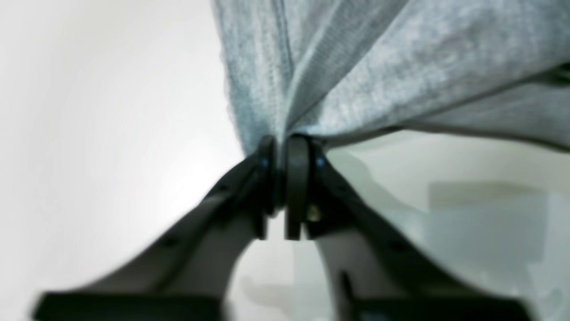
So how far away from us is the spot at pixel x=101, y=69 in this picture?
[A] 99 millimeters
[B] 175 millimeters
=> [B]
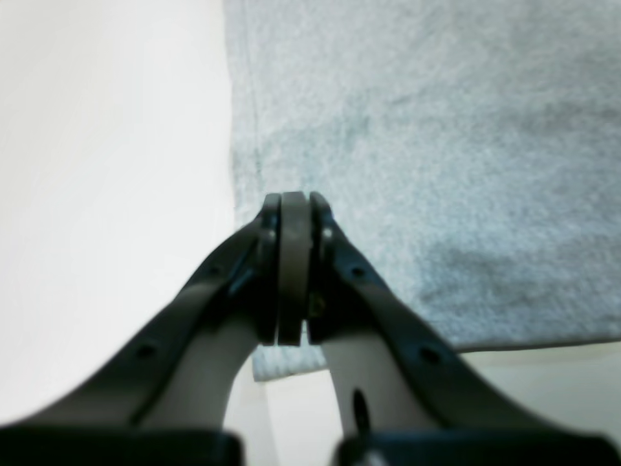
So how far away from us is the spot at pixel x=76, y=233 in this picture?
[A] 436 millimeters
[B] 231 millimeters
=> [B]
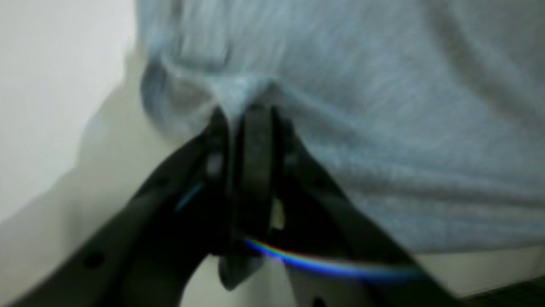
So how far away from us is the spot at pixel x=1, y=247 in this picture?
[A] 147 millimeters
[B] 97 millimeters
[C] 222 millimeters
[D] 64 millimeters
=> [A]
